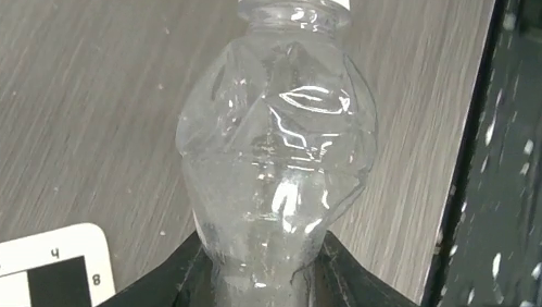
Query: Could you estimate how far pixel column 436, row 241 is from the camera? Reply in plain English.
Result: About 30.9 cm from the camera.
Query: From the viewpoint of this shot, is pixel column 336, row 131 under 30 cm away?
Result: Yes.
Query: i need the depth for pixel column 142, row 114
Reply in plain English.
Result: That's 32.9 cm.
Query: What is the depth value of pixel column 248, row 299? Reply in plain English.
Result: Its depth is about 10.8 cm.
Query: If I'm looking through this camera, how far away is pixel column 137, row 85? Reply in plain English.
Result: Somewhere near 33.6 cm.
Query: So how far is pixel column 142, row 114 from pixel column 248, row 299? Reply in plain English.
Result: About 24.4 cm.
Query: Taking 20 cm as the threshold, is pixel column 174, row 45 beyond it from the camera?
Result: Yes.
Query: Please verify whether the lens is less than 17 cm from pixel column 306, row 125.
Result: Yes.
